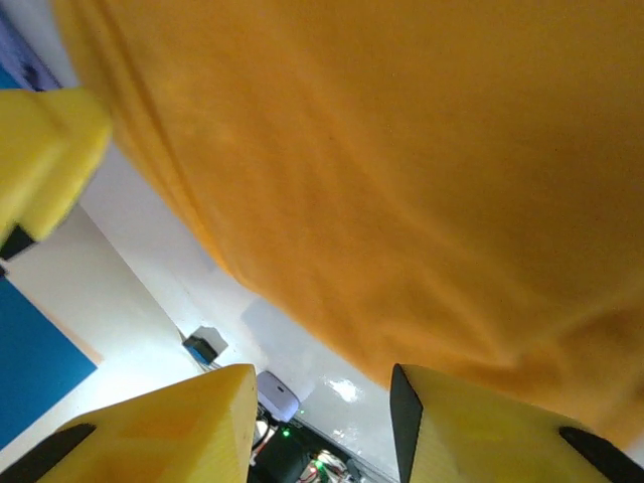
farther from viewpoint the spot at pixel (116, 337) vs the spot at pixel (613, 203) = The spot at pixel (116, 337)
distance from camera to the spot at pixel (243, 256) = 23 centimetres
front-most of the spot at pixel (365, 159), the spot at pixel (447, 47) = The spot at pixel (447, 47)
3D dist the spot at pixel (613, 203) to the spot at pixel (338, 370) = 24 centimetres
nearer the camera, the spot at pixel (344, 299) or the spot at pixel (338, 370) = The spot at pixel (344, 299)
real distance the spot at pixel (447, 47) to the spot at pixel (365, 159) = 5 centimetres
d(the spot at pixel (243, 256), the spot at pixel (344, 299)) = 7 centimetres
